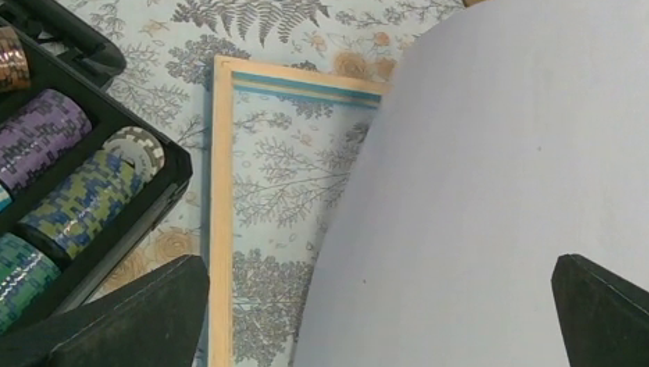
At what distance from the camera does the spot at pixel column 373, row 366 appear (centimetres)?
about 38.9cm

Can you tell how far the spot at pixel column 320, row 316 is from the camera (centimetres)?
about 44.7cm

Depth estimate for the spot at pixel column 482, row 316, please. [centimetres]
about 34.8cm

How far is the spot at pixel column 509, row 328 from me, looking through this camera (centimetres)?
about 33.7cm

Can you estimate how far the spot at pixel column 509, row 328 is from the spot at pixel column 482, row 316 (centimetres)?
about 1.8cm

